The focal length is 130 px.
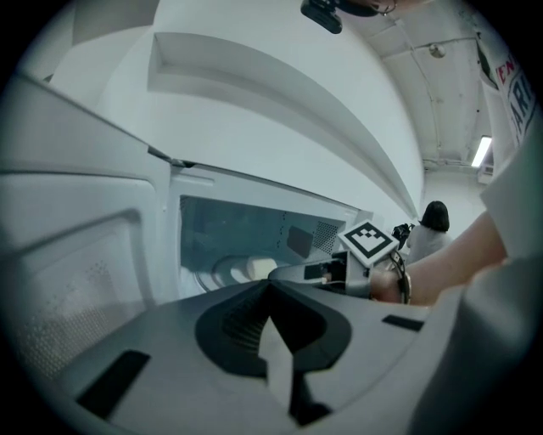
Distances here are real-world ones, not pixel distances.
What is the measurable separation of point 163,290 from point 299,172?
590 mm

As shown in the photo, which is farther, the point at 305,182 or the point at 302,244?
the point at 305,182

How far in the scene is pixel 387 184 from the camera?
1088 millimetres

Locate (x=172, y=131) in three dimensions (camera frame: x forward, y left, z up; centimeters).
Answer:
(31.1, 33.0, 28.7)

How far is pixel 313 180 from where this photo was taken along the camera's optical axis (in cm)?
60.3

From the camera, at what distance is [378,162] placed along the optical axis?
0.83 metres

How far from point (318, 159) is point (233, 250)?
0.57 m

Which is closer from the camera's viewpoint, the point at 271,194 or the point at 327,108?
the point at 271,194

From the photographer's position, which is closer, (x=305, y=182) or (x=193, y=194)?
(x=193, y=194)

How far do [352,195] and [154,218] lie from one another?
0.96m

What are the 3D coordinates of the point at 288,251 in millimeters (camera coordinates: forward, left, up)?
(400, -50, -109)

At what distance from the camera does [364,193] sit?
33.85 inches

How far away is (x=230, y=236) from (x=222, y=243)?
32 millimetres

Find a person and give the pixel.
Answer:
(435,219)

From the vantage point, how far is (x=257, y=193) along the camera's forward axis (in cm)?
14.3

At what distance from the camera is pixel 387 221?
1.27m

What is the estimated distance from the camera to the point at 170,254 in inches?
4.38

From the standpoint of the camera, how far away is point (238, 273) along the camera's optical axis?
291mm
